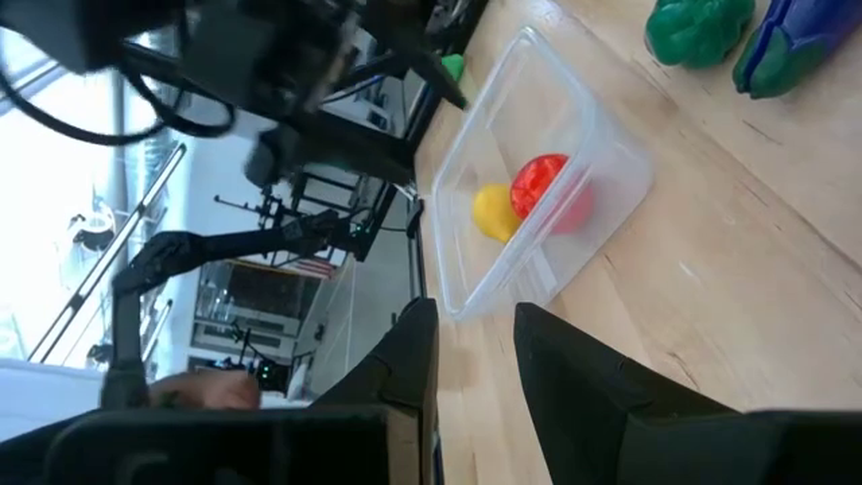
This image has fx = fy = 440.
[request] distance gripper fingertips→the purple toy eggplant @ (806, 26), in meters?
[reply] 0.186 m
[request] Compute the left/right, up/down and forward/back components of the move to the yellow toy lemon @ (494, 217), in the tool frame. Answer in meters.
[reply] Right 0.044 m, then down 0.048 m, then forward 0.248 m
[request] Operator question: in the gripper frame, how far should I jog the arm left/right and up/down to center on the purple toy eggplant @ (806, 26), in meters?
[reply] Right 0.140 m, then up 0.077 m
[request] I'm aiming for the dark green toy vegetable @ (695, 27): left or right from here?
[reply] Right
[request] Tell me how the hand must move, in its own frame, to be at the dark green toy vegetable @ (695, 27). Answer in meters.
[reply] Right 0.121 m, then up 0.082 m, then forward 0.141 m
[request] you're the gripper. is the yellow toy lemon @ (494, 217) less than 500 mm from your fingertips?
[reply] Yes
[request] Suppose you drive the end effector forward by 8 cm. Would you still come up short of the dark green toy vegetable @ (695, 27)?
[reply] Yes
